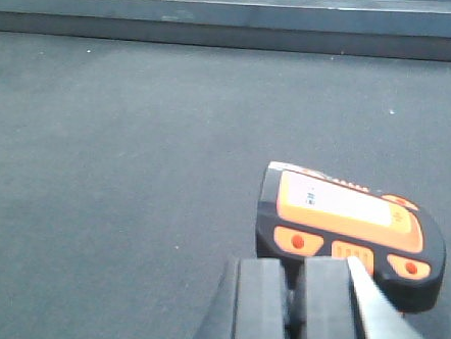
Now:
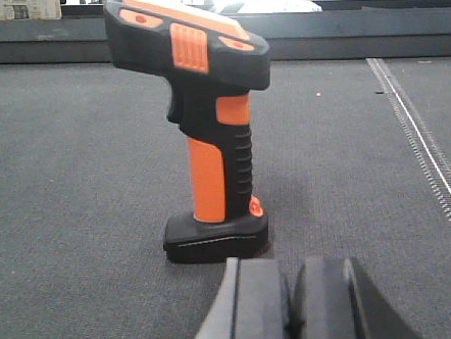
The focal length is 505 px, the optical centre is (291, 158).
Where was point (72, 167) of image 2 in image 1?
[197, 230]
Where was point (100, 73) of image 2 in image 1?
[222, 65]
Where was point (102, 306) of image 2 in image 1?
out of view
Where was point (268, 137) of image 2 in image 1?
hidden
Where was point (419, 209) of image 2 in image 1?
out of view
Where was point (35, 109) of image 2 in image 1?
[160, 122]
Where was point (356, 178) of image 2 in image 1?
out of view
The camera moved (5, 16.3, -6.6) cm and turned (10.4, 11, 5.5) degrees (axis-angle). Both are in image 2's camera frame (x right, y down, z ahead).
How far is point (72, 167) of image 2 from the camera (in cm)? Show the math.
Same point in image 1: (197, 230)
Lens distortion: small
With the camera's turn undone = (197, 230) rotated by (-10.4, -11, -5.5) degrees = (97, 349)
Disparity in y = 349 - 167 = 182 px
Pixels from centre = 349 - 158 = 191 px
Depth = (focal length * move down - pixels from centre * move ahead) / disparity = (505 * 16.3 - 191 * (-6.6)) / 182 = (8231.5 - (-1260.6)) / 182 = 9492.1 / 182 = 52.2 cm
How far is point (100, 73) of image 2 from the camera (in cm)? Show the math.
Same point in image 1: (222, 65)
Lens distortion: small
With the camera's turn undone = (222, 65) rotated by (-10.4, -11, -5.5) degrees = (117, 168)
Disparity in y = 168 - 73 = 95 px
Pixels from centre = 168 - 158 = 10 px
Depth = (focal length * move down - pixels from centre * move ahead) / disparity = (505 * 16.3 - 10 * (-6.6)) / 95 = (8231.5 - (-66)) / 95 = 8297.5 / 95 = 87.3 cm
